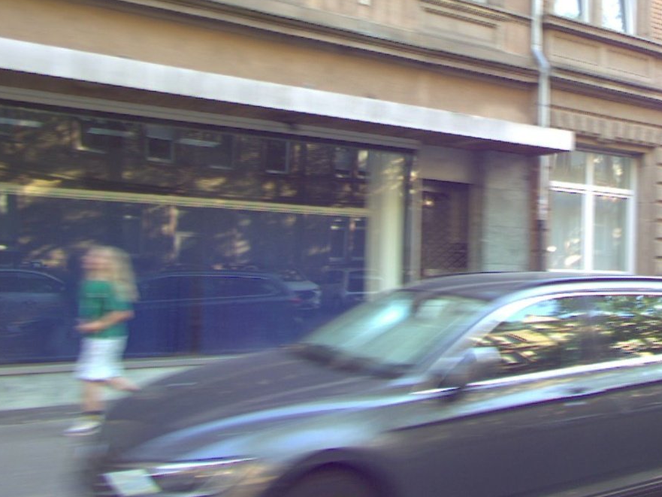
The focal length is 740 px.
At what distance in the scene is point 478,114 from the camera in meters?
8.90

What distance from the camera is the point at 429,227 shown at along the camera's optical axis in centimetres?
1201

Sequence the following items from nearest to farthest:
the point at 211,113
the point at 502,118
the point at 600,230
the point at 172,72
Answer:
the point at 172,72
the point at 211,113
the point at 502,118
the point at 600,230

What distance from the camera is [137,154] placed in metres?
13.1

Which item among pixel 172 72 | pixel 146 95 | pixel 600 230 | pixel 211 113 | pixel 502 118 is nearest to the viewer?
pixel 172 72

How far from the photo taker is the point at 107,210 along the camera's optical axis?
8571 millimetres

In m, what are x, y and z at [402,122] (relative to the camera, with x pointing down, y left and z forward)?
(-1.39, -0.84, 8.48)

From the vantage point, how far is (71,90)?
7776mm

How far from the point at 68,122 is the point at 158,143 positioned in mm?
1882

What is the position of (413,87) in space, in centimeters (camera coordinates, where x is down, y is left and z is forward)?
(-200, -109, 952)

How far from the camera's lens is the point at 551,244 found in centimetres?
1136

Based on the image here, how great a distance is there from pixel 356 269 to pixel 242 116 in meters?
2.51

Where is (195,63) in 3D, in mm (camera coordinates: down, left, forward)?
(-1940, 1440, 8410)

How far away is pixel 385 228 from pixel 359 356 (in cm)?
573

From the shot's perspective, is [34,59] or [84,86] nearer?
[34,59]

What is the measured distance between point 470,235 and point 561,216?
7.11 feet

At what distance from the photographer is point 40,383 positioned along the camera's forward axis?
773cm

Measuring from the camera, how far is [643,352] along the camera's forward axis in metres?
4.07

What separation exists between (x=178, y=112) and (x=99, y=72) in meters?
1.23

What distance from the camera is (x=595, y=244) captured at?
1176cm

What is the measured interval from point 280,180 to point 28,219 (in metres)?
7.73

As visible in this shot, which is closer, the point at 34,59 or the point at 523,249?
the point at 34,59

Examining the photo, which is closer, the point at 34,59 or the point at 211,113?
the point at 34,59
